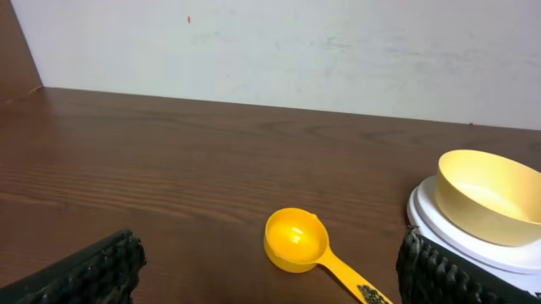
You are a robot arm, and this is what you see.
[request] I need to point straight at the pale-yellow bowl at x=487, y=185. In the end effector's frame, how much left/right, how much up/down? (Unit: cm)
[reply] 25.4 centimeters right / 10.5 centimeters down
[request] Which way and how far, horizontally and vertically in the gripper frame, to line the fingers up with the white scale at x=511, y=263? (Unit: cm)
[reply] 22.7 centimeters right / 13.6 centimeters down
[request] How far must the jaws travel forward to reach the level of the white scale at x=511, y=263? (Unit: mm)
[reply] 115 millimeters
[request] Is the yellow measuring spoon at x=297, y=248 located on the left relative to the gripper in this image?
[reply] no
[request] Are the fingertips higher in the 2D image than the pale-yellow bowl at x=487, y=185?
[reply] no
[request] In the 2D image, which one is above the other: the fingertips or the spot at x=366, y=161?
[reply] the spot at x=366, y=161
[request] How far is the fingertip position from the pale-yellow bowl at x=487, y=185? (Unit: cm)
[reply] 34.1 centimeters
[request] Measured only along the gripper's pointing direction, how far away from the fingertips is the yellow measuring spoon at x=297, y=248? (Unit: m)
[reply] 0.142 meters
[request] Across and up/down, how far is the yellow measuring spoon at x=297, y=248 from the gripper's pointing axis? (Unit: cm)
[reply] 2.7 centimeters right / 14.4 centimeters down
